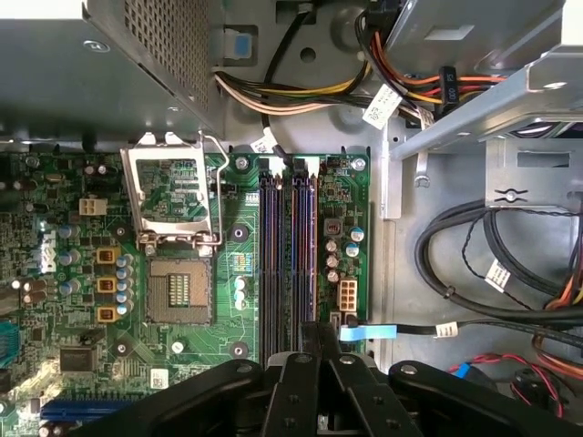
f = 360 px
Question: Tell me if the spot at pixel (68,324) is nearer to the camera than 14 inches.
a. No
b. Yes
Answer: b. Yes

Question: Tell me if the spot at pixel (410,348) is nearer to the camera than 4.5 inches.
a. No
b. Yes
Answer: a. No

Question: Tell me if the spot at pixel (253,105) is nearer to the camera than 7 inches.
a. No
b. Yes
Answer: a. No

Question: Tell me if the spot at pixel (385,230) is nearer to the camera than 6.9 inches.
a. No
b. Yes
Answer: a. No

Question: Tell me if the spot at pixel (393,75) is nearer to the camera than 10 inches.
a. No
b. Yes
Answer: b. Yes

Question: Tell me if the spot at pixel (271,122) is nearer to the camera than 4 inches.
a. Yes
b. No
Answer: b. No

